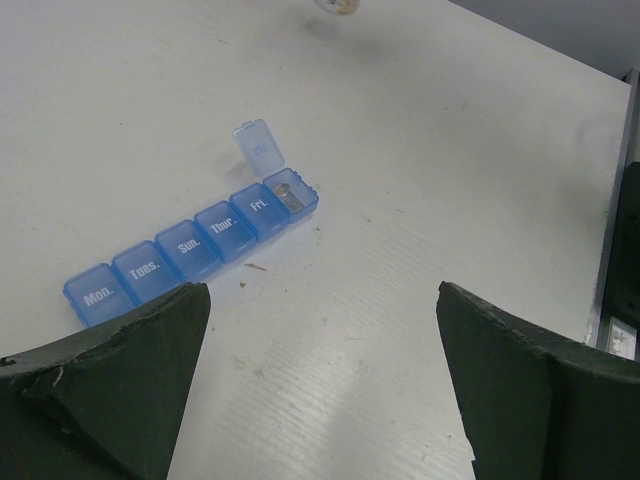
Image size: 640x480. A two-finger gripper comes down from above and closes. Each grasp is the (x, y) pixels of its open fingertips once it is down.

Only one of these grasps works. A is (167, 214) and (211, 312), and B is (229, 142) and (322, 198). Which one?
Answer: A

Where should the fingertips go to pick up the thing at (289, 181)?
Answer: [[161, 215], [268, 277]]

